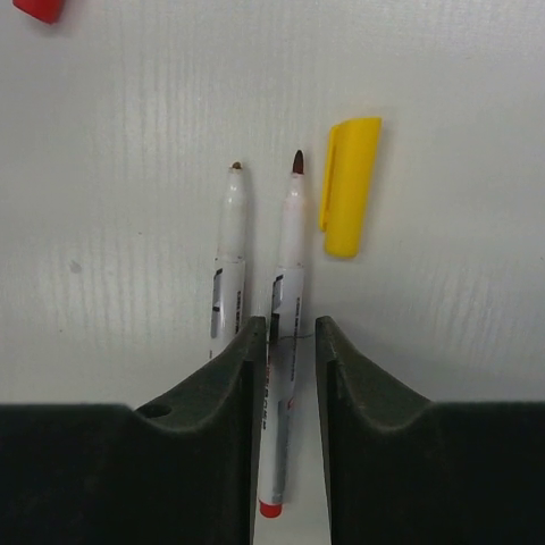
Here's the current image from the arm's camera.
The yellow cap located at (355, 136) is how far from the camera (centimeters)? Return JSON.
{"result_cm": 13}
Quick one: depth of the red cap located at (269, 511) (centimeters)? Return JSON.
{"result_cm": 17}
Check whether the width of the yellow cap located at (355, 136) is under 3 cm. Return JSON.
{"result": true}
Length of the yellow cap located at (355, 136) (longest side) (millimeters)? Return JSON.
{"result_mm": 40}
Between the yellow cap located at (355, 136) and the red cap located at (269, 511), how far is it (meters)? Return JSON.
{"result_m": 0.14}
